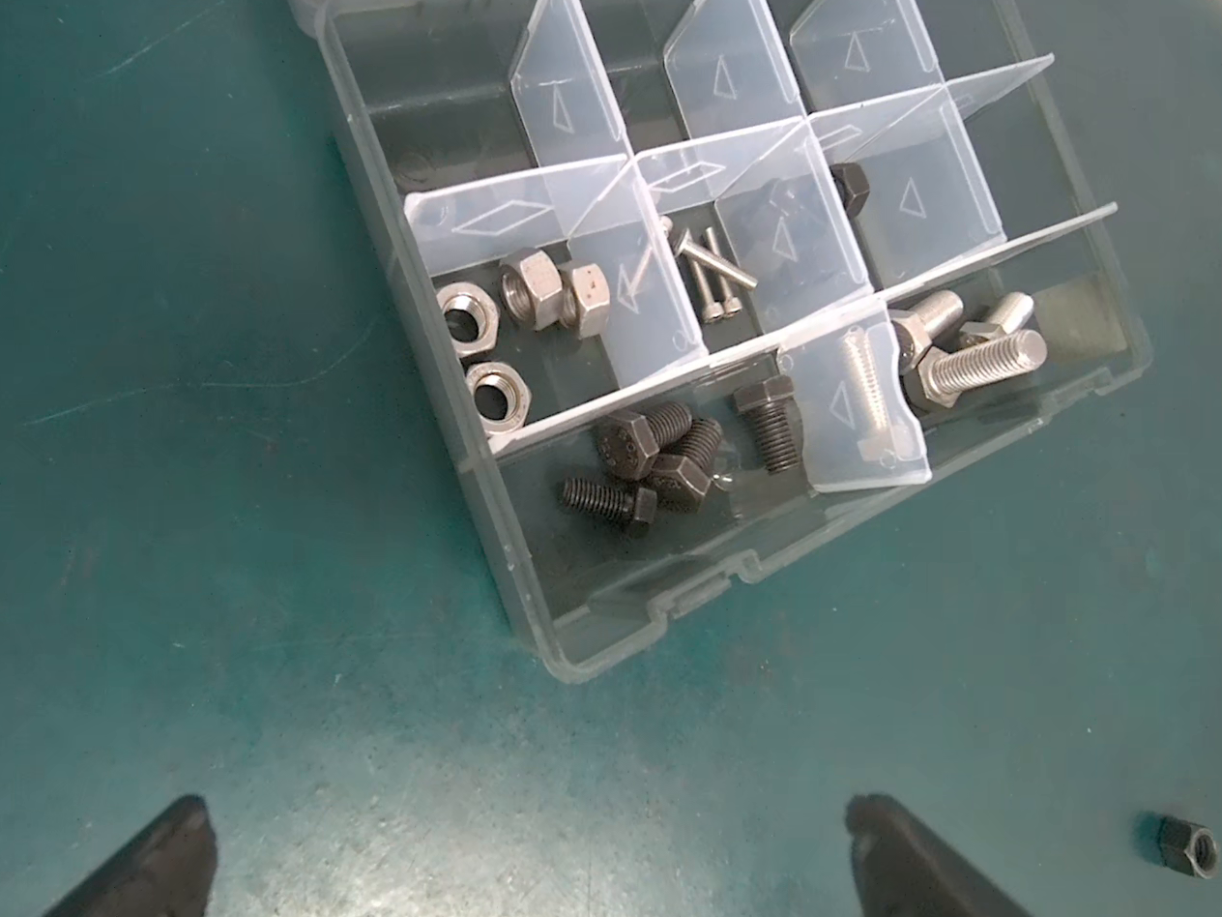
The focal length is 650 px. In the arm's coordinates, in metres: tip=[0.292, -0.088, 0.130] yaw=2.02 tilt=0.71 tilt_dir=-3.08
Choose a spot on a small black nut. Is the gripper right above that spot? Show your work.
Small black nut: at (1188, 848)
Where the gripper would land: (406, 715)
Gap right in the image: about 0.349 m
Gap up in the image: about -0.071 m
Image right, in the arm's axes = (cos(yaw), sin(yaw)) = (cos(2.02), sin(2.02)) = (-0.434, 0.901)
Image up, in the arm's axes = (-sin(yaw), cos(yaw)) = (-0.901, -0.434)
Move = gap right * image right + gap up * image up = 0.349 * (-0.434, 0.901) + (-0.071) * (-0.901, -0.434) = (-0.087, 0.345) m
Goal = tip + move = (0.292, -0.088) + (-0.087, 0.345) = (0.205, 0.257) m
Distance to move = sqrt((-0.087)^2 + 0.345^2) = 0.356 m
Lined up (within 0.02 m)? 0.356 >= 0.02, so no
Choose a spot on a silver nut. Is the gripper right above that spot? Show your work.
Silver nut: at (588, 292)
Where the gripper would land: (406, 715)
Gap right in the image: about 0.054 m
Gap up in the image: about 0.130 m
Image right, in the arm's axes = (cos(yaw), sin(yaw)) = (cos(2.02), sin(2.02)) = (-0.434, 0.901)
Image up, in the arm's axes = (-sin(yaw), cos(yaw)) = (-0.901, -0.434)
Move = gap right * image right + gap up * image up = 0.054 * (-0.434, 0.901) + 0.130 * (-0.901, -0.434) = (-0.141, -0.008) m
Goal = tip + move = (0.292, -0.088) + (-0.141, -0.008) = (0.151, -0.096) m
Distance to move = sqrt((-0.141)^2 + (-0.008)^2) = 0.141 m
Lined up (within 0.02 m)? 0.141 >= 0.02, so no
